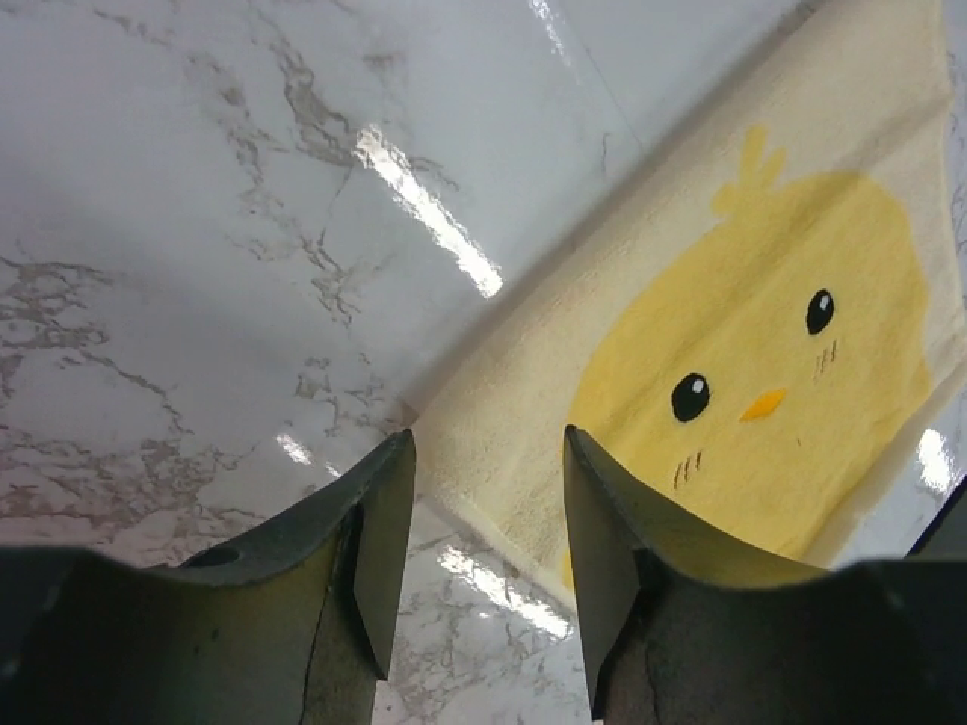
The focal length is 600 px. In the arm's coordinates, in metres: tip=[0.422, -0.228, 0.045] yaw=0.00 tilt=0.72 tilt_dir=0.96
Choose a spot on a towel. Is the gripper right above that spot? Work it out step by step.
Towel: pixel (747, 325)
Spot straight below the gripper: (436, 397)
Error right in the image ≈ 0.126 m
Error up in the image ≈ 0.008 m
Image right, in the arm's axes = (cos(yaw), sin(yaw)) = (cos(0.00), sin(0.00)) = (1.000, 0.000)
Image up, in the arm's axes = (-sin(yaw), cos(yaw)) = (0.000, 1.000)
Move = error right × image right + error up × image up = 0.126 × (1.000, 0.000) + 0.008 × (0.000, 1.000) = (0.126, 0.008) m
Target = tip + move = (0.422, -0.228) + (0.126, 0.008) = (0.548, -0.220) m
Length of the move = √(0.126² + 0.008²) = 0.126 m
Lined up (within 0.02 m)? 0.126 ≥ 0.02, so no
